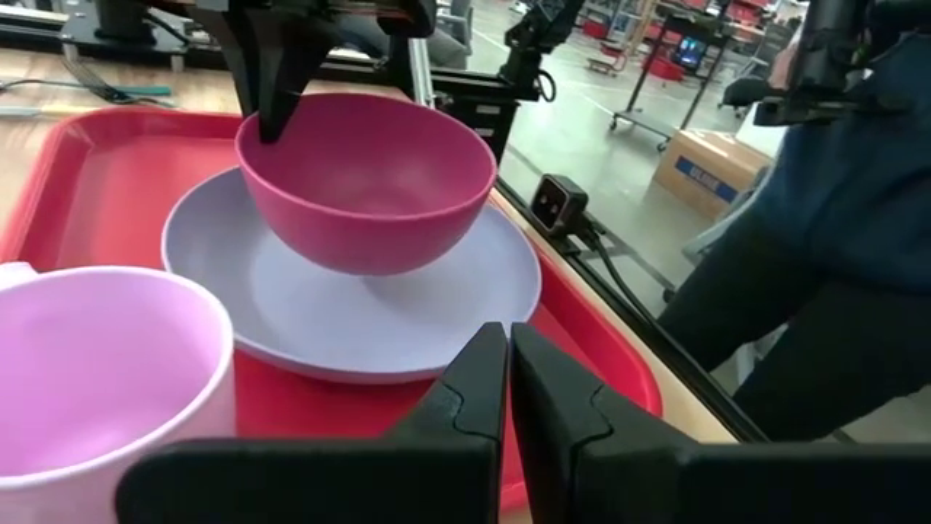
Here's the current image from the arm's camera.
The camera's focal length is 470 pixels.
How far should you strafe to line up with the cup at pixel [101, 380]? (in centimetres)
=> Roughly 16.4 centimetres left for the cup at pixel [101, 380].
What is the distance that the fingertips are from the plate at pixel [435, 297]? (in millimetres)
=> Around 239 millimetres, I'd say.
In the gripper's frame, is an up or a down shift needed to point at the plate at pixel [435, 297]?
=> For pointing at the plate at pixel [435, 297], the required vertical shift in gripper coordinates is down.
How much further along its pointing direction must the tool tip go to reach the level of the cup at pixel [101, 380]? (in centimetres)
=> The cup at pixel [101, 380]: 7.0 centimetres.
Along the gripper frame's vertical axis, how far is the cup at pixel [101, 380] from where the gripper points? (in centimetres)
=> For the arm to point straight at the cup at pixel [101, 380], its up/down shift in the gripper's own frame is 5.6 centimetres down.
